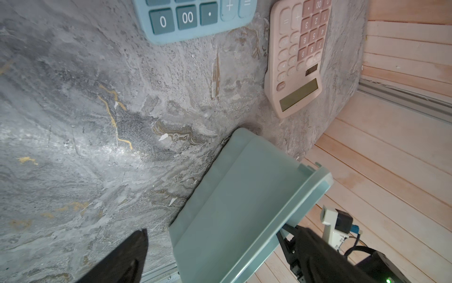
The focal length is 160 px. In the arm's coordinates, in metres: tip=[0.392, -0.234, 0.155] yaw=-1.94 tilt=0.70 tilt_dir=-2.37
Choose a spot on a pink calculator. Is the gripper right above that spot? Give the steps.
Pink calculator: at (299, 18)
Spot straight below the gripper: (146, 123)
Error right in the image: about 0.214 m
Error up in the image: about 0.076 m
Image right, in the arm's axes = (cos(yaw), sin(yaw)) = (cos(-1.94), sin(-1.94)) = (-0.361, -0.933)
Image up, in the arm's axes = (-sin(yaw), cos(yaw)) = (0.933, -0.361)
Move = error right * image right + error up * image up = 0.214 * (-0.361, -0.933) + 0.076 * (0.933, -0.361) = (-0.006, -0.227) m
Goal = tip + move = (0.392, -0.234) + (-0.006, -0.227) = (0.386, -0.461) m
Length of the move = sqrt((-0.006)^2 + (-0.227)^2) = 0.227 m
Lined up (within 0.02 m)? 0.227 >= 0.02, so no
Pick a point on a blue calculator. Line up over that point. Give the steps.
Blue calculator: at (173, 21)
Spot straight below the gripper: (146, 123)
Error right in the image: about 0.043 m
Error up in the image: about 0.084 m
Image right, in the arm's axes = (cos(yaw), sin(yaw)) = (cos(-1.94), sin(-1.94)) = (-0.361, -0.933)
Image up, in the arm's axes = (-sin(yaw), cos(yaw)) = (0.933, -0.361)
Move = error right * image right + error up * image up = 0.043 * (-0.361, -0.933) + 0.084 * (0.933, -0.361) = (0.063, -0.070) m
Goal = tip + move = (0.392, -0.234) + (0.063, -0.070) = (0.455, -0.304) m
Length of the move = sqrt(0.063^2 + (-0.070)^2) = 0.094 m
Lined up to begin with (within 0.02 m)? 0.094 >= 0.02, so no
